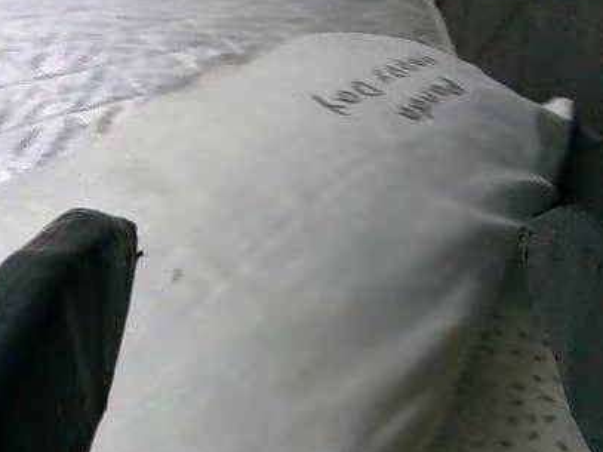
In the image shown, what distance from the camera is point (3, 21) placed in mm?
832

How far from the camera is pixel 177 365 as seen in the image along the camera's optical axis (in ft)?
0.85

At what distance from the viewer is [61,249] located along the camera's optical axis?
0.254 ft

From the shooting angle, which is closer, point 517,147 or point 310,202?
point 310,202

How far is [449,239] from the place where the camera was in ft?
1.20

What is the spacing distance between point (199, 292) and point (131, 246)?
0.621 ft

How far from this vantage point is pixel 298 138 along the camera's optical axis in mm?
377

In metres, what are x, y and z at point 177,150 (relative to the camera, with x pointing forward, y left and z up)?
(0.363, 0.075, 0.046)

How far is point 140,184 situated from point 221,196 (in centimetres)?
4.8

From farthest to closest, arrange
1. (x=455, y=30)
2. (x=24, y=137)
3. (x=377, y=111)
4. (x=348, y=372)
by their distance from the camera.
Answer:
(x=455, y=30), (x=24, y=137), (x=377, y=111), (x=348, y=372)

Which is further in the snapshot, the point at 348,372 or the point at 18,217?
the point at 18,217

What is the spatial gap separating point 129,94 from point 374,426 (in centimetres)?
56.0

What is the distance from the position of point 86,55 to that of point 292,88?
0.46 meters

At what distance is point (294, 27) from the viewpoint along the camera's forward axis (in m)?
0.92

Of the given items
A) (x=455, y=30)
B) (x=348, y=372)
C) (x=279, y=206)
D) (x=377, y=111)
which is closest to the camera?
(x=348, y=372)

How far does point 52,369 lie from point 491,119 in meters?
0.45

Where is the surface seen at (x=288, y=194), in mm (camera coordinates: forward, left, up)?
(338, 7, 17)

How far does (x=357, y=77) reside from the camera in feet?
1.48

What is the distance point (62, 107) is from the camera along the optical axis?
681 mm

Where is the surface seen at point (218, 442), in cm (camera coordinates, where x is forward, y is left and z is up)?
(24.1, 3.2, -8.4)

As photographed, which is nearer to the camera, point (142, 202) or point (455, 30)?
point (142, 202)

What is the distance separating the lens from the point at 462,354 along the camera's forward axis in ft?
1.17

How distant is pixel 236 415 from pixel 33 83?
0.60 m
